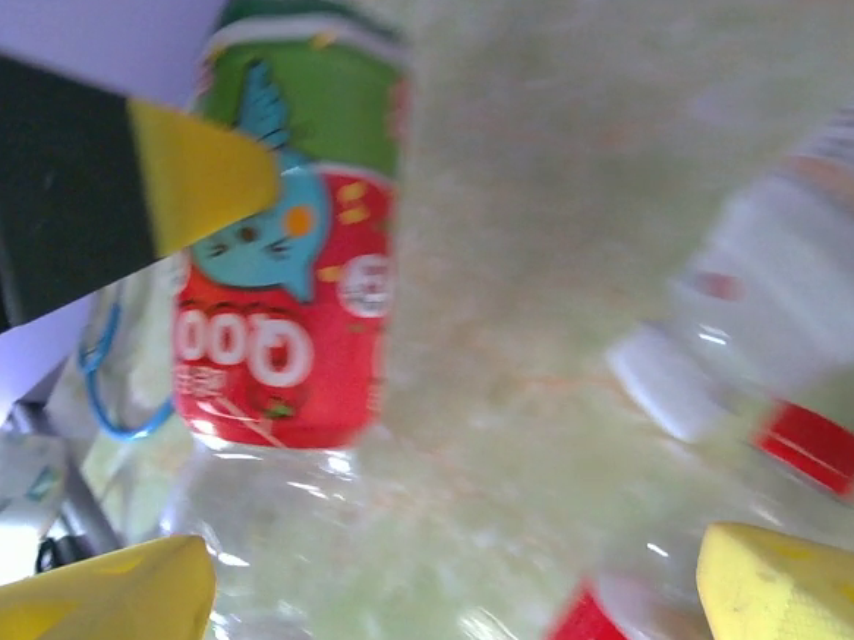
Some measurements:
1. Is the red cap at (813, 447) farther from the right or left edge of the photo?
left
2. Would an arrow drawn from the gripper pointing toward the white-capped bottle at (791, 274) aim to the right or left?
right
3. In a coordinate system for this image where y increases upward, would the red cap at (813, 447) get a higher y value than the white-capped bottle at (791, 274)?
no
